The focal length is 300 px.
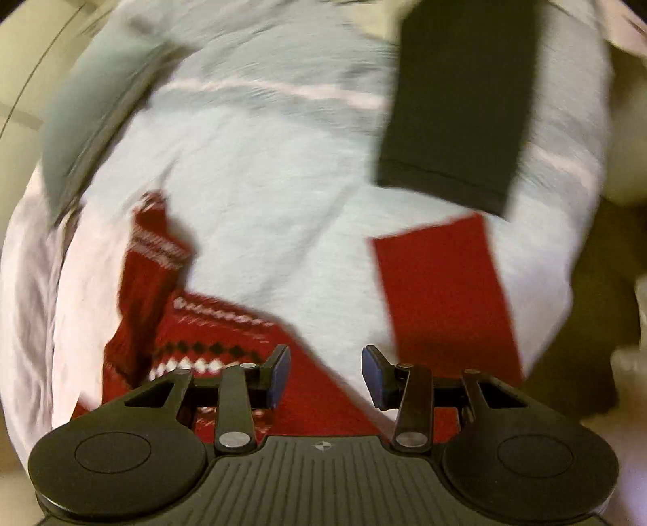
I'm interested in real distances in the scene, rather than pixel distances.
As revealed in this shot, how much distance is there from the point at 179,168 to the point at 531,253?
1.349 feet

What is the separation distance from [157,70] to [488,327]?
650 millimetres

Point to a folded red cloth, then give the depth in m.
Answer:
(440,291), 0.224 m

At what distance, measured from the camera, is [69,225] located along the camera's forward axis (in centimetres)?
48.2

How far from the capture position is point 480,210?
0.22m

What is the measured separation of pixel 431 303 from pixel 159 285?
0.27 meters

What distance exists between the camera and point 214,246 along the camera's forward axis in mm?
324

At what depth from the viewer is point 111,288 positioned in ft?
1.29

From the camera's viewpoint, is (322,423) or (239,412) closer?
(239,412)

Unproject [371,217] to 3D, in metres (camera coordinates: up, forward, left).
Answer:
(0.056, 0.261, -0.050)

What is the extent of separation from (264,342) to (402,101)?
260 mm

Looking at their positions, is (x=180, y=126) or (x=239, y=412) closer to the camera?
(x=239, y=412)

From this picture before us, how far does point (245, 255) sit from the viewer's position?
0.31 m

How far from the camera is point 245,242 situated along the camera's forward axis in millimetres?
310

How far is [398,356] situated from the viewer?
0.766 feet

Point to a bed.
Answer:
(32, 283)

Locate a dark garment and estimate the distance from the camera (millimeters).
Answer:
[456, 101], 222 millimeters

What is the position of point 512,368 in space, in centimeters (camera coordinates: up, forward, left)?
(-7.1, 20.0, -15.9)

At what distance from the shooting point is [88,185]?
0.47 meters

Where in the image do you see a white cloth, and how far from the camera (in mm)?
(250, 194), 312 mm
